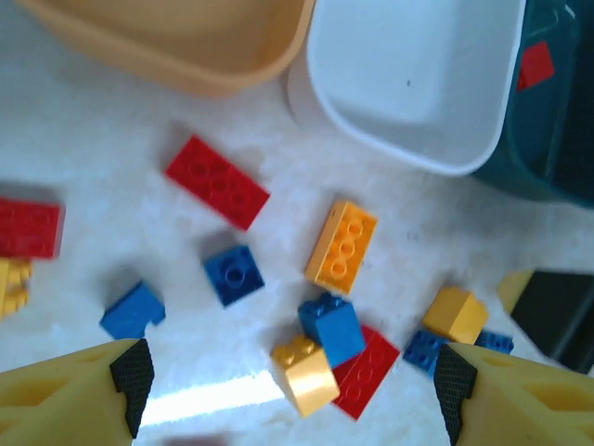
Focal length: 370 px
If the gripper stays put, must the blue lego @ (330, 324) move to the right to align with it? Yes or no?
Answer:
No
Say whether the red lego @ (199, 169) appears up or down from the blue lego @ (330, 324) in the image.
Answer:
Up
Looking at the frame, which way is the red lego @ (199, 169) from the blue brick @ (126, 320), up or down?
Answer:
Up
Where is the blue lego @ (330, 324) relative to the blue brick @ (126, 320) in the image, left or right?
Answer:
Right
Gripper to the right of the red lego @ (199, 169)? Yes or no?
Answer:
Yes
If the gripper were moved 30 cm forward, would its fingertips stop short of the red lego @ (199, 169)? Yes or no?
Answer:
No
